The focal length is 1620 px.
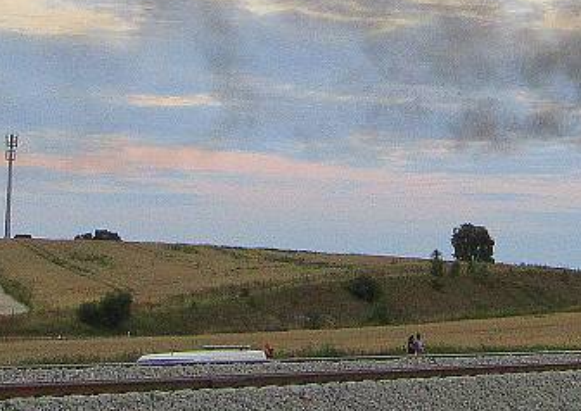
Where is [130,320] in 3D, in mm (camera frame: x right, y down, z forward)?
(-7078, 5085, 73338)

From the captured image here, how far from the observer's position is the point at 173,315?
76.8 meters

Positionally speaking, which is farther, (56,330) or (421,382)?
(56,330)

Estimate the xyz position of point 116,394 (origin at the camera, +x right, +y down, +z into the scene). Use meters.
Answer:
(-2.27, 2.47, 21.71)

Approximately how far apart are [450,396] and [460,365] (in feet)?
29.7

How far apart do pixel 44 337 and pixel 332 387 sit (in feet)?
139

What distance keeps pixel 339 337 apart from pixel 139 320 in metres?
14.6

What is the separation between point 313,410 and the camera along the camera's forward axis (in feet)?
74.2

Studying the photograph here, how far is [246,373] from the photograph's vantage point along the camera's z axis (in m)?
29.7

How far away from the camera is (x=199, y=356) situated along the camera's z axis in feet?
126

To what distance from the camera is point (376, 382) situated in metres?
25.4

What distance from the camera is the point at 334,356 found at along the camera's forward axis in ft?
139

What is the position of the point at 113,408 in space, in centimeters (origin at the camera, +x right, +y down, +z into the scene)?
(-214, 245, 2007)

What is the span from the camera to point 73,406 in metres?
19.7

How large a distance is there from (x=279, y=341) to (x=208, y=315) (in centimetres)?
1911

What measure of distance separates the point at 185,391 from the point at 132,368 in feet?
34.3

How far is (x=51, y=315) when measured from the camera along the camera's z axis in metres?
74.5

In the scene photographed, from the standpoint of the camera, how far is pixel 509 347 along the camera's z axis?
165 feet

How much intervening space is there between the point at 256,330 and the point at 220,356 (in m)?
33.2

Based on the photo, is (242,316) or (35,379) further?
(242,316)

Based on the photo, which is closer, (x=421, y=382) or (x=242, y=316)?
(x=421, y=382)
